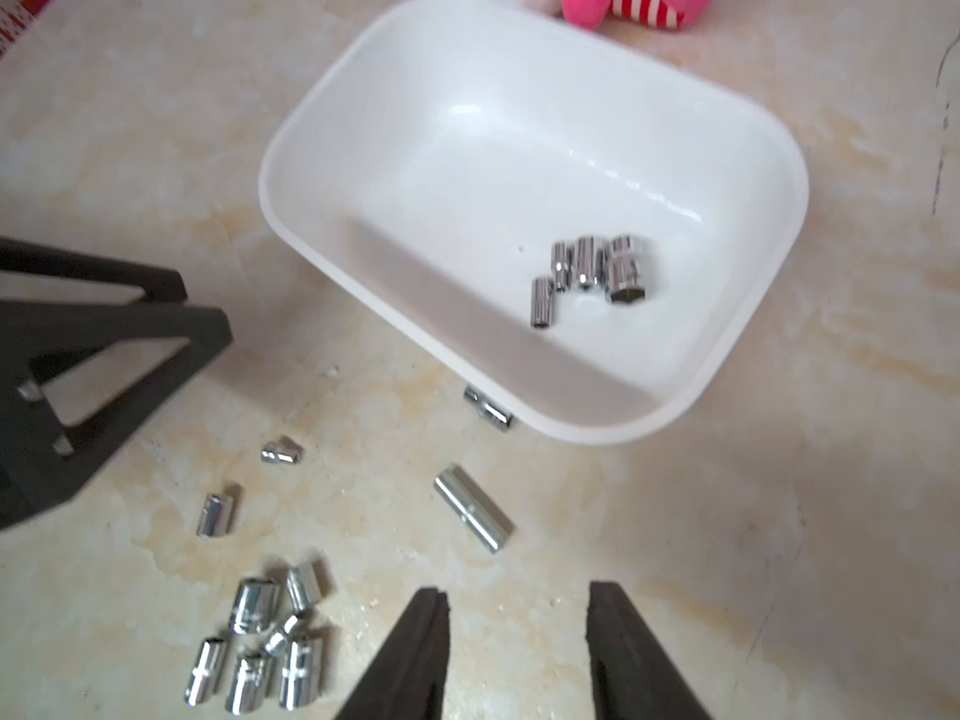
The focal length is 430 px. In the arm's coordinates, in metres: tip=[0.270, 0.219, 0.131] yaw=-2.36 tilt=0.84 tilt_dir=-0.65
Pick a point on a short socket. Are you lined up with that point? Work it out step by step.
Short socket: at (251, 618)
Where the gripper would land if lowered straight down: (550, 583)
Error right in the picture ≈ -0.146 m
Error up in the picture ≈ -0.017 m
Picture right, in the arm's axes = (cos(yaw), sin(yaw)) = (cos(-2.36), sin(-2.36)) = (-0.710, -0.704)
Picture up, in the arm's axes = (-sin(yaw), cos(yaw)) = (0.704, -0.710)
Move = error right × picture right + error up × picture up = -0.146 × (-0.710, -0.704) + (-0.017) × (0.704, -0.710) = (0.092, 0.115) m
Target = tip + move = (0.270, 0.219) + (0.092, 0.115) = (0.362, 0.334) m
Distance to move = √(0.092² + 0.115²) = 0.147 m
Lined up (within 0.02 m)? 0.147 ≥ 0.02, so no
